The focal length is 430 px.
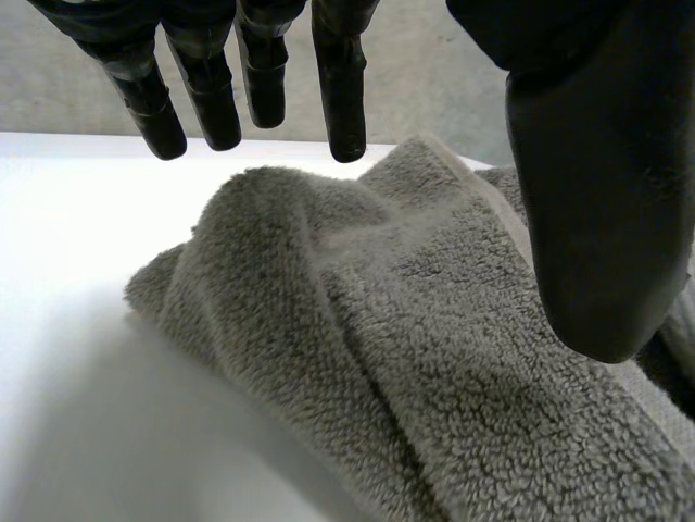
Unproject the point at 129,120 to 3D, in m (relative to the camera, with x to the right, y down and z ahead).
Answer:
(-0.317, -0.209, 0.614)

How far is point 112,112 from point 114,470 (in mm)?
575

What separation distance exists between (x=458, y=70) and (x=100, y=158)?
0.71 meters

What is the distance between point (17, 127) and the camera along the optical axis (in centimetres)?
55.0

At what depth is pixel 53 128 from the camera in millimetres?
571

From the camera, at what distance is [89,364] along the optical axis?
0.21 m

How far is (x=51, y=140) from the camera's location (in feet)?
1.77

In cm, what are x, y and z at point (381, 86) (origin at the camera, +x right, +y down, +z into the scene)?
(6.3, -33.8, 80.7)

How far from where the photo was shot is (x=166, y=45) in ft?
1.97

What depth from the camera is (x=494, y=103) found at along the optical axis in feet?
3.21

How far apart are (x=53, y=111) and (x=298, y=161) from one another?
1.081ft

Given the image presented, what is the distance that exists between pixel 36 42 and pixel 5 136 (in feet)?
0.40

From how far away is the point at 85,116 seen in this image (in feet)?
1.92

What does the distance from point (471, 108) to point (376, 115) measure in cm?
25.7

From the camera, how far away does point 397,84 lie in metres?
0.82

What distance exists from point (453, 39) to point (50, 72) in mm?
696

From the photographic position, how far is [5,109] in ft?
1.76

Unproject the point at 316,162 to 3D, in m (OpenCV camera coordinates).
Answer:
(-0.047, -0.149, 0.621)
